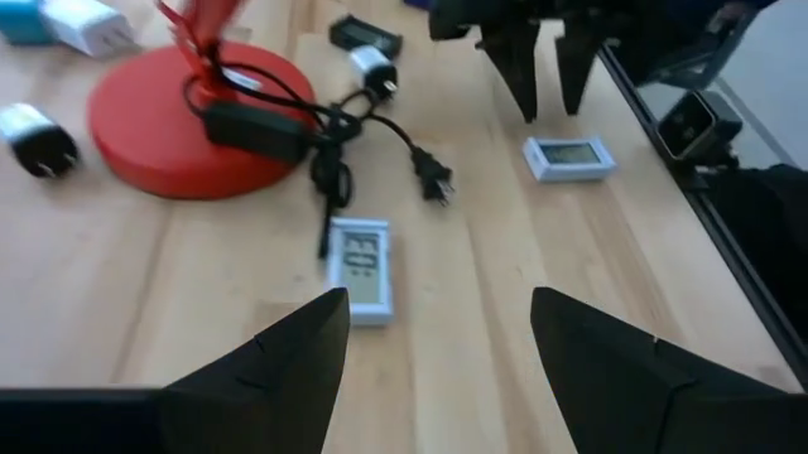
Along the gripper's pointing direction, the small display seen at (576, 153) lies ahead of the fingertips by 22.7 cm.
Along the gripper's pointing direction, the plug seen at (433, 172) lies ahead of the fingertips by 17.1 cm.
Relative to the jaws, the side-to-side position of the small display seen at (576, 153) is 12.2 cm to the right.
